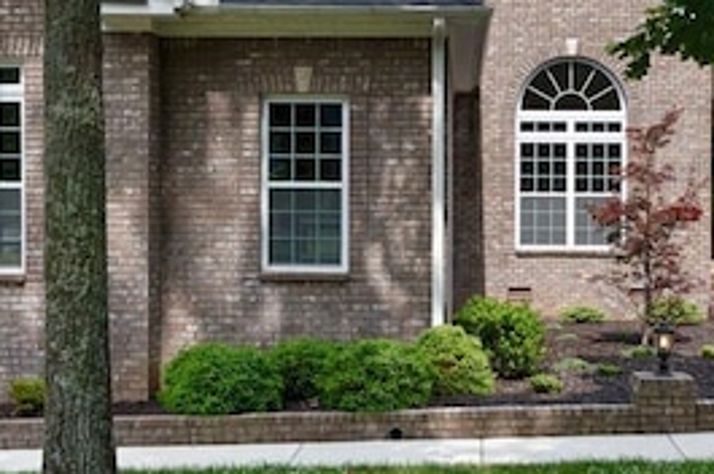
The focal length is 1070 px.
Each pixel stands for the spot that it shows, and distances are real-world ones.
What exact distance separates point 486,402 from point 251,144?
11.8 feet

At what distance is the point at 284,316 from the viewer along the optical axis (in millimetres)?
11427

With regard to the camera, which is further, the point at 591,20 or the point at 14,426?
the point at 591,20

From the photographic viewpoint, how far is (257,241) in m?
11.4

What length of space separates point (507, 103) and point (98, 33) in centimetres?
1188

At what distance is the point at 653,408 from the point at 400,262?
310 centimetres

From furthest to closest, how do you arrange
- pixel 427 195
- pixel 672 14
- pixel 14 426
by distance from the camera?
1. pixel 427 195
2. pixel 14 426
3. pixel 672 14

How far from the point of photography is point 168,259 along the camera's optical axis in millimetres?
11394

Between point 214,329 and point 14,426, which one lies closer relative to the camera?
point 14,426

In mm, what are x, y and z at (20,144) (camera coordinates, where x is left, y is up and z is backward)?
(3326, 936, -10685)

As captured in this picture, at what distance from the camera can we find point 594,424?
9.53 metres

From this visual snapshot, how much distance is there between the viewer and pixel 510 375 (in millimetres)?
11392

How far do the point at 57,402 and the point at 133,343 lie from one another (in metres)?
4.77

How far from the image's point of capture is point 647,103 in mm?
16761

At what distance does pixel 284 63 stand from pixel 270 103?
1.57 feet

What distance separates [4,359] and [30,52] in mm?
2999

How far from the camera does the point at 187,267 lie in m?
11.4

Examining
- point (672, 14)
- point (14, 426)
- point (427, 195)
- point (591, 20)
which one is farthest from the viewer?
point (591, 20)

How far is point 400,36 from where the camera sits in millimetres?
11129

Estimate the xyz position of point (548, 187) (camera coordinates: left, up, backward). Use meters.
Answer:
(-3.10, 0.82, -17.17)

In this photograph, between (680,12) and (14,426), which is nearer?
(680,12)

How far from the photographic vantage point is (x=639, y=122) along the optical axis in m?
16.7

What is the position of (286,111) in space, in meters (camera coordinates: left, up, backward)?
(0.75, 1.35, -11.43)
